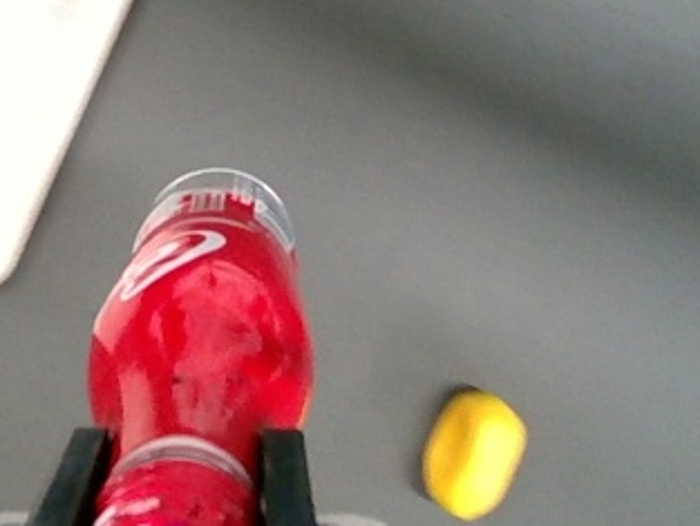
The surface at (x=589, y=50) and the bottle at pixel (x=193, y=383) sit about 0.490 meters from each other.
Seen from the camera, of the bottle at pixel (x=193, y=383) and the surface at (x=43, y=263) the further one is the surface at (x=43, y=263).
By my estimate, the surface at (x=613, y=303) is 0.615 meters from the camera.
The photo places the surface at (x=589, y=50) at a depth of 0.574 meters.
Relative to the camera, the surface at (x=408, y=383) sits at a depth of 0.603 meters.
